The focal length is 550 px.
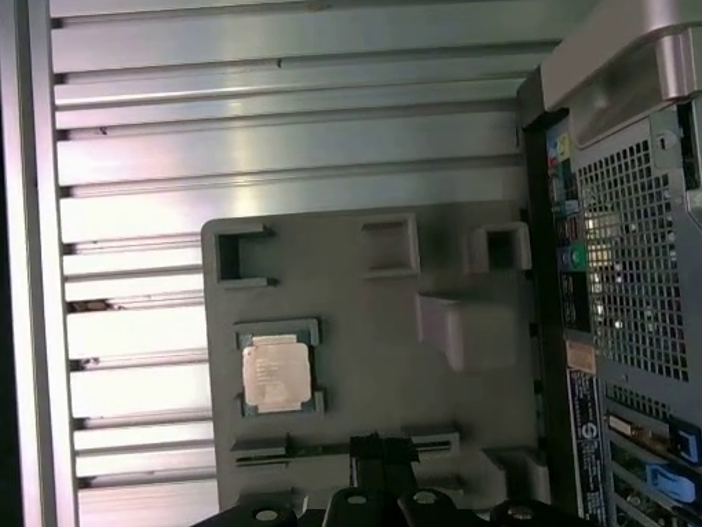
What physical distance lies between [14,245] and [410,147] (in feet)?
0.919

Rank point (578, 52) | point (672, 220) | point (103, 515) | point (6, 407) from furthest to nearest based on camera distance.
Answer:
point (6, 407) > point (103, 515) > point (578, 52) > point (672, 220)

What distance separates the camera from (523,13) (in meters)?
0.380

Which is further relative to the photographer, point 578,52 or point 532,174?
point 532,174

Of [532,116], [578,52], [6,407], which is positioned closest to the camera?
[578,52]

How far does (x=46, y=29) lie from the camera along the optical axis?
37.3 centimetres

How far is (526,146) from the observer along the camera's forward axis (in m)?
0.364

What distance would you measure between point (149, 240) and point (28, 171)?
0.097 meters

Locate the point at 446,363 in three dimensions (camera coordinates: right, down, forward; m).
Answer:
(0.065, 0.068, 0.370)

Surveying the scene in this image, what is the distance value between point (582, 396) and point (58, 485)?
0.356 metres

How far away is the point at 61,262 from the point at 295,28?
0.230 meters

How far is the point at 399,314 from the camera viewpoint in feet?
1.213

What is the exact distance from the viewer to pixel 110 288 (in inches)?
14.64

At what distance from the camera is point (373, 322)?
0.369 m

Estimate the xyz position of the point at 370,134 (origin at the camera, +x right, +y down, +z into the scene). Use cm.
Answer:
(1.4, -9.0, 37.8)

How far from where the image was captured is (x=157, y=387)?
371mm

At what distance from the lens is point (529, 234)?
0.369 metres

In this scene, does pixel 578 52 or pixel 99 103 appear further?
pixel 99 103

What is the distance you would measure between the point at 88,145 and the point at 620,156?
334mm

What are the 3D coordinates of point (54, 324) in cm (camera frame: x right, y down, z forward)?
(-20.2, 4.1, 36.9)

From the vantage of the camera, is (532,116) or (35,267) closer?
(532,116)

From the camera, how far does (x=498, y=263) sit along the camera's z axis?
1.184 feet

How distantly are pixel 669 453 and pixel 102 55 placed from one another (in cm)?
41.7
